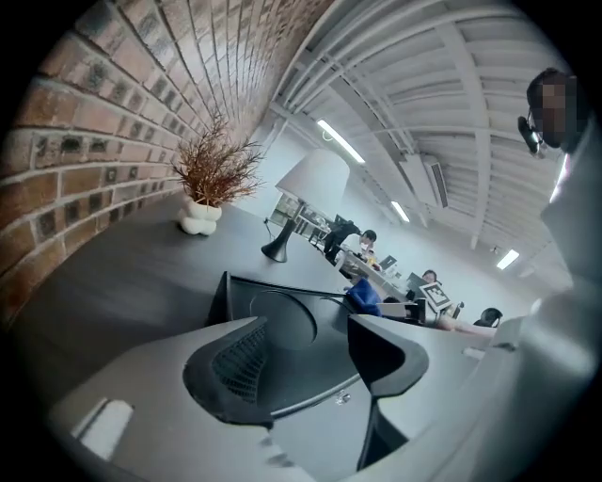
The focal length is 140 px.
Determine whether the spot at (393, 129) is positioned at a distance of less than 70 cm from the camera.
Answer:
No
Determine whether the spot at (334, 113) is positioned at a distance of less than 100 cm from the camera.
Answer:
No
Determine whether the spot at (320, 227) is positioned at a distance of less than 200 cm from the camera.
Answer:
No
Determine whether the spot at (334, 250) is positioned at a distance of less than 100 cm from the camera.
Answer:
No
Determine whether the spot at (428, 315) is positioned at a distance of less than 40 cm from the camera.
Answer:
Yes
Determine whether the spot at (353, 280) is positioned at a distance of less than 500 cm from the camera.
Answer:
Yes
